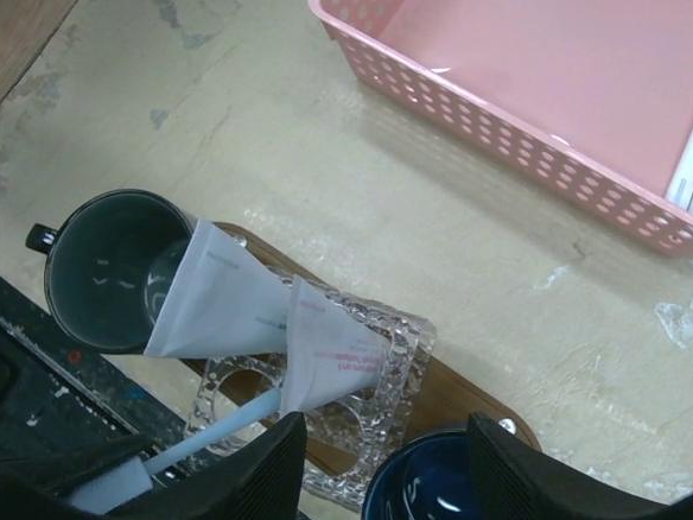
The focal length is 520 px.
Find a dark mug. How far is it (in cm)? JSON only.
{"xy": [114, 249], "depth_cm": 31.4}
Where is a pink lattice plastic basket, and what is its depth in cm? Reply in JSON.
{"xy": [565, 82], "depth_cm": 36.6}
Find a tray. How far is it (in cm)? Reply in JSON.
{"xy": [450, 398], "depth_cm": 32.4}
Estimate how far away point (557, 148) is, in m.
0.28
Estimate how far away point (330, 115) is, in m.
0.39
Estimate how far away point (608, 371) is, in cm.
33.7
